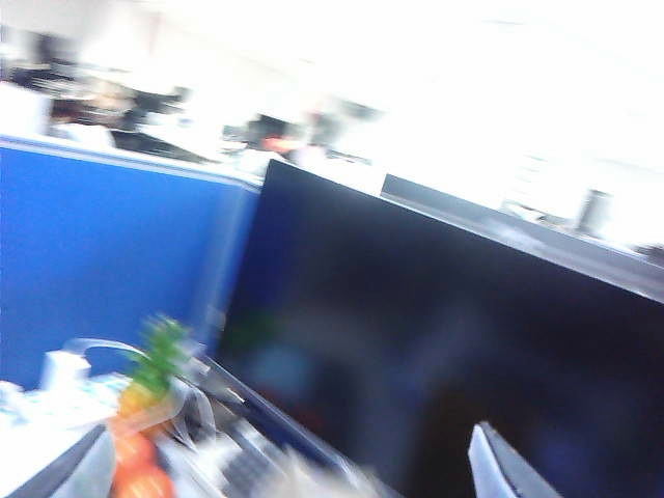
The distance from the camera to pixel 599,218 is 3.85 m.
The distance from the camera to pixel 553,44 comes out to 3.99 m.
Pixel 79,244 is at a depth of 0.79 m.
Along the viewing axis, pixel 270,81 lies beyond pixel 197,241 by 4.04 m.
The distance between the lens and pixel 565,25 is 3.94 m.
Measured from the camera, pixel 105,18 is 4.55 m away.
